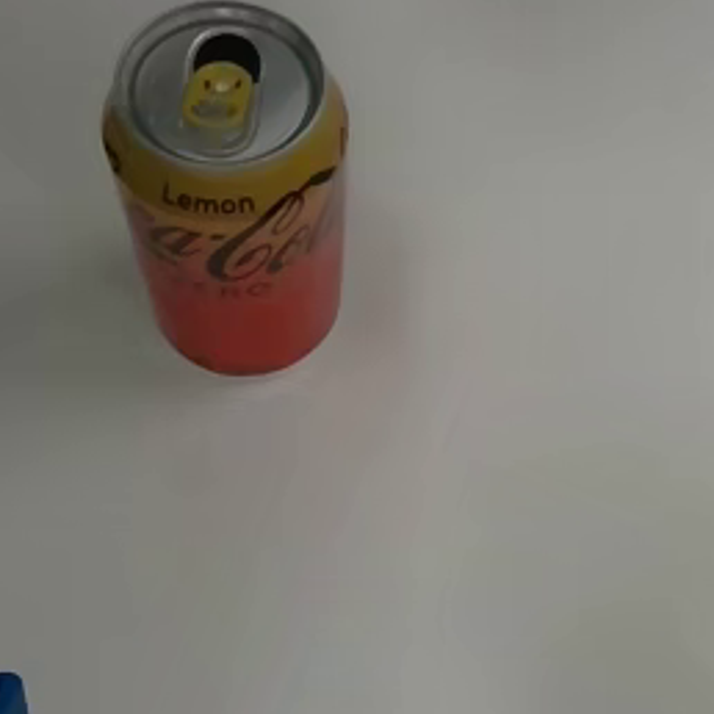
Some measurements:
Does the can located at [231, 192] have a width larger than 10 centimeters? No.
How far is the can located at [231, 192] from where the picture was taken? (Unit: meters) Close to 0.274 meters.
